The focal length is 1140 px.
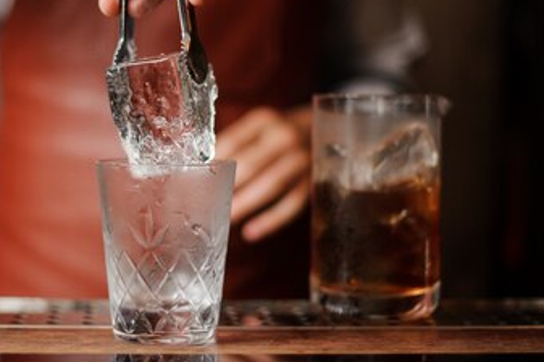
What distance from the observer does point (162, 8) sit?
1695 mm

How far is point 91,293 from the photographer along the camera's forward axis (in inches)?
67.5

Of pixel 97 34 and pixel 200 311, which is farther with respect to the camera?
pixel 97 34

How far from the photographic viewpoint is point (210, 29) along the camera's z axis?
180 cm

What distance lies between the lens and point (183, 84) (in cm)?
94

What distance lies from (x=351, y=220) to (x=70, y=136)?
2.65ft

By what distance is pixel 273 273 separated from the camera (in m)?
1.78

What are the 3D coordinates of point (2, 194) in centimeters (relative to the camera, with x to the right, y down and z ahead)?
(-44, 2, 182)

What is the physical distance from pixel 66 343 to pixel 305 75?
1098 millimetres

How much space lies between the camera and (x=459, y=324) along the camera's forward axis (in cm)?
108

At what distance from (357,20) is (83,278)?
668 mm

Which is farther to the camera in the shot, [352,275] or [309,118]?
[309,118]

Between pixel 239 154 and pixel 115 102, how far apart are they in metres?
0.63

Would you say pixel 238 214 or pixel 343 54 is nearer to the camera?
pixel 238 214

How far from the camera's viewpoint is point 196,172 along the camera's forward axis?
870 mm

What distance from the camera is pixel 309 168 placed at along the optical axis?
1635 mm

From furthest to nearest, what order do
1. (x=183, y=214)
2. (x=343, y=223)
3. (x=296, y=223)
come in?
(x=296, y=223)
(x=343, y=223)
(x=183, y=214)

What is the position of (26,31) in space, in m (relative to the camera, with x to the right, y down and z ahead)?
(-0.39, -0.24, 1.77)

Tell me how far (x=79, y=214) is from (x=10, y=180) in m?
0.15

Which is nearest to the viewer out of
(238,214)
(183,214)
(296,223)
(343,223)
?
(183,214)

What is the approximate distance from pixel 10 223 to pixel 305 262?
476 millimetres

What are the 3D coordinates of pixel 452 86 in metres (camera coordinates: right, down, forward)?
(0.45, -0.24, 2.87)

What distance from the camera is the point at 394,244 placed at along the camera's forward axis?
1030mm
